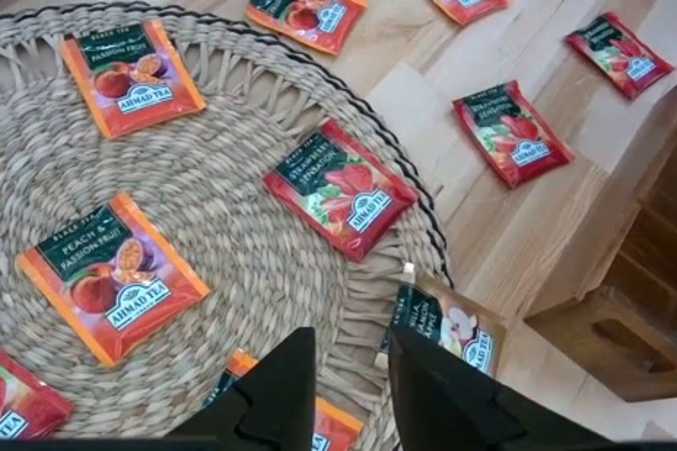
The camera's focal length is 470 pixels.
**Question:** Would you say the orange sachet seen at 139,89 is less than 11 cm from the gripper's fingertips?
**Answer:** No

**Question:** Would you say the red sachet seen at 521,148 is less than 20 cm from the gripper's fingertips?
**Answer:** No

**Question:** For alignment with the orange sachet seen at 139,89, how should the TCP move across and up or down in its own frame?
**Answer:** Left: 11.7 cm / up: 5.9 cm

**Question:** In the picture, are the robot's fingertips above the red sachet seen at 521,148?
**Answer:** No

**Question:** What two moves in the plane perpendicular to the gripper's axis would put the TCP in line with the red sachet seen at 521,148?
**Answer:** Right: 13.6 cm / up: 2.1 cm

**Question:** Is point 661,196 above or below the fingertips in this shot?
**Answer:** Above

